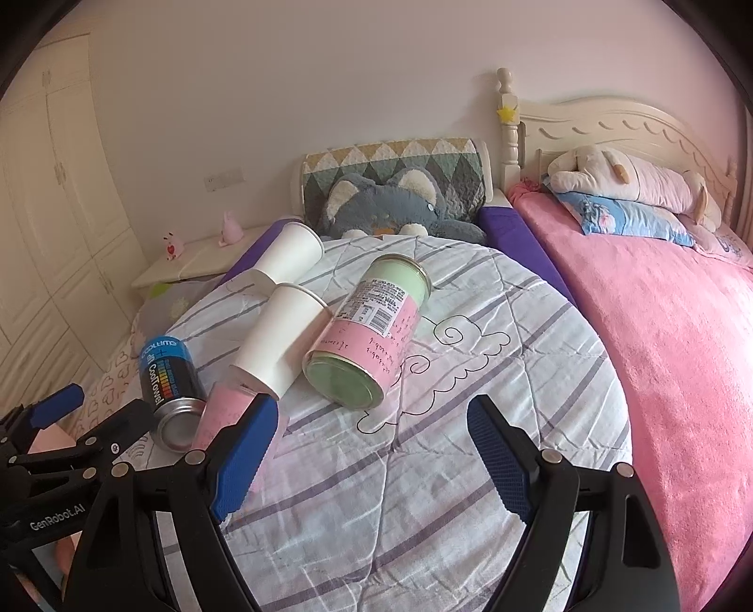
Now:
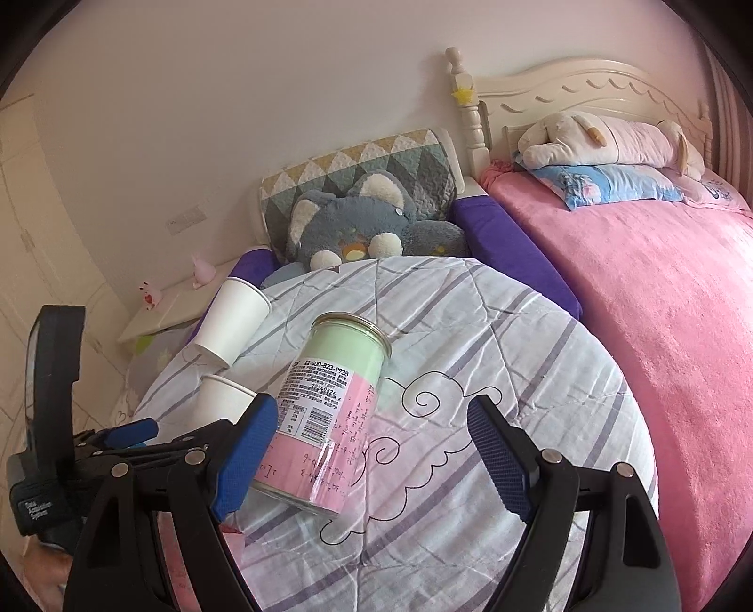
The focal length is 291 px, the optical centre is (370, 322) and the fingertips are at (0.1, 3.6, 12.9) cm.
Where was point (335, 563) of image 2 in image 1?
[368, 450]
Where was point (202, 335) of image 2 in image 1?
[263, 262]
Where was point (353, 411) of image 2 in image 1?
[405, 320]
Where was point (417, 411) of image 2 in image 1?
[445, 340]
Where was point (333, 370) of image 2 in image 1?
[394, 288]
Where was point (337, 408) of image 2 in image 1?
[395, 313]
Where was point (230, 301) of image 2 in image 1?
[292, 238]
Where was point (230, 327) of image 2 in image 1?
[291, 259]
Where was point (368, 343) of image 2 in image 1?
[418, 279]
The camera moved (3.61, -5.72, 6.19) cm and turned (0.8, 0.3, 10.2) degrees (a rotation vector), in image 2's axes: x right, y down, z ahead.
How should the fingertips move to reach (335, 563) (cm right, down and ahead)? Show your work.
In image 1: (368, 450)
Lens distortion: too large to triangulate
Depth by eye ≈ 13.5 cm
Right of the camera ≈ -2.2 cm
Down from the camera ≈ 15.2 cm
From the fingertips = (right, down, depth) - fingertips = (-2.2, 15.2, 13.5) - (0.1, 3.6, 12.9) = (-2.3, 11.6, 0.6) cm
Between the fingers? no
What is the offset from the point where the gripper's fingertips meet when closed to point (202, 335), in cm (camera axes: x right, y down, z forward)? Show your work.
In image 1: (263, 262)
Lens distortion: too large to triangulate
Depth by eye ≈ 27.8 cm
Right of the camera ≈ -18.3 cm
Down from the camera ≈ 1.4 cm
From the fingertips = (right, down, depth) - fingertips = (-18.3, 1.4, 27.8) - (0.1, 3.6, 12.9) = (-18.4, -2.2, 14.9) cm
Between the fingers? no
